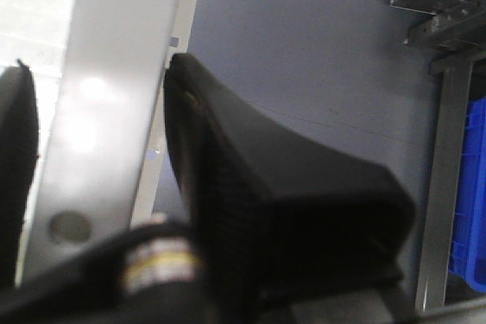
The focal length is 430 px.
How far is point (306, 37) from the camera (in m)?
1.094
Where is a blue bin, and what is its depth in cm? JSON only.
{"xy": [467, 257], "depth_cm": 83.9}
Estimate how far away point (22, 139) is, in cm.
10.4
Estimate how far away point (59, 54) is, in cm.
25.3
